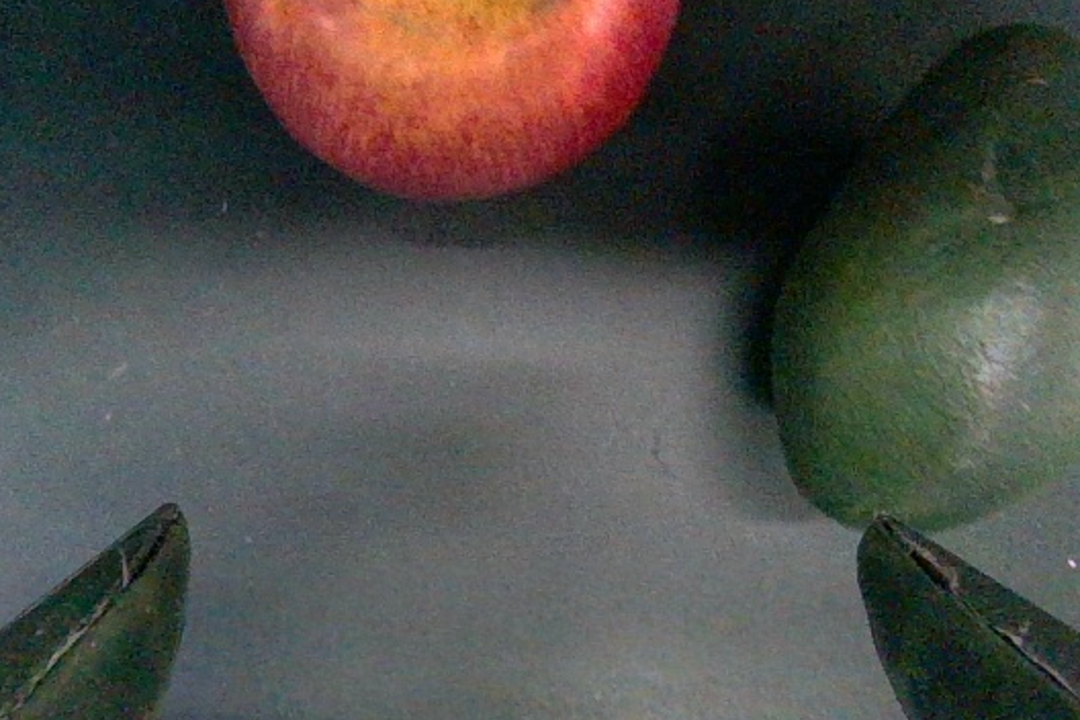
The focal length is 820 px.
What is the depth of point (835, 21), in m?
0.177
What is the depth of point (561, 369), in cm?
18.2
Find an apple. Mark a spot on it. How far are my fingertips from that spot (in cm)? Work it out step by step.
Where the fingertips would meet: pixel (520, 540), depth ~ 10.0 cm
Apple: pixel (448, 21), depth ~ 11.3 cm
Ahead = object depth - fingertip depth = 11.3 - 10.0 = 1.3 cm
Right of the fingertips ~ -0.9 cm
Down from the fingertips ~ -6.9 cm
Straight-line distance = sqrt(ahead**2 + right**2 + down**2) = sqrt(1.3**2 + (-0.9)**2 + (-6.9)**2) = 7.1 cm
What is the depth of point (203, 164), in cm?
18.0
